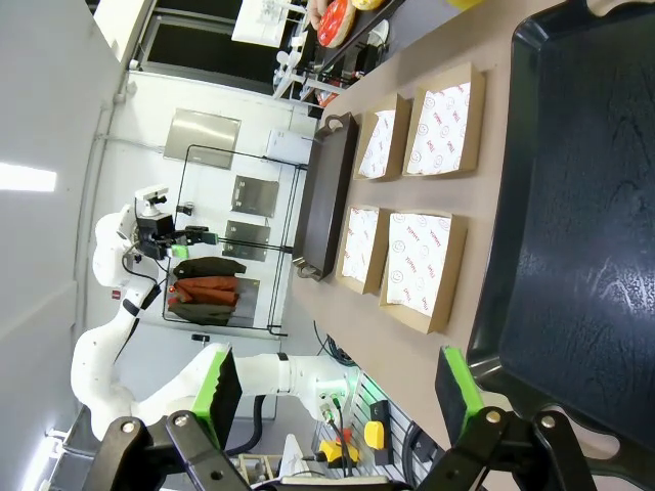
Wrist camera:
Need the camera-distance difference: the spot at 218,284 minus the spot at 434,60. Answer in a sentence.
The camera's distance to the spot at 218,284 is greater than its distance to the spot at 434,60 by 3.50 meters.

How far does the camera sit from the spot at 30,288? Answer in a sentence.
The spot at 30,288 lies at roughly 2.32 meters from the camera.

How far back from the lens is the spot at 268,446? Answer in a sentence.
The estimated depth of the spot at 268,446 from the camera is 4.35 meters.

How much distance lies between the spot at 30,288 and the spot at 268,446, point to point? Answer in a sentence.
As the crow flies, the spot at 30,288 to the spot at 268,446 is 3.42 meters.

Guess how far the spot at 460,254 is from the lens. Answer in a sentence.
The estimated depth of the spot at 460,254 from the camera is 0.43 meters.

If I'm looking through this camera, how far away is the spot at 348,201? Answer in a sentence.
From the viewpoint of this photo, the spot at 348,201 is 0.79 meters away.

